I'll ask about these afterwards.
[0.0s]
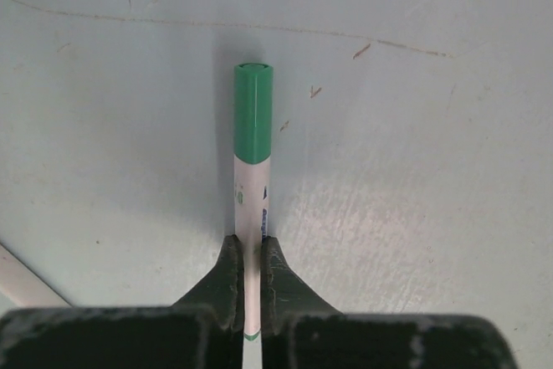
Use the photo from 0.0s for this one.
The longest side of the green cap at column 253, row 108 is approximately 32 millimeters.
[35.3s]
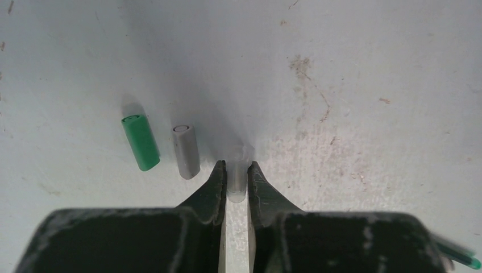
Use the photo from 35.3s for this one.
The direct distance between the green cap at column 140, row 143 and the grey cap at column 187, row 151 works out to 26 millimeters.
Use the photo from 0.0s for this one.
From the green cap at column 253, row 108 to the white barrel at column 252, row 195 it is 31 millimeters.
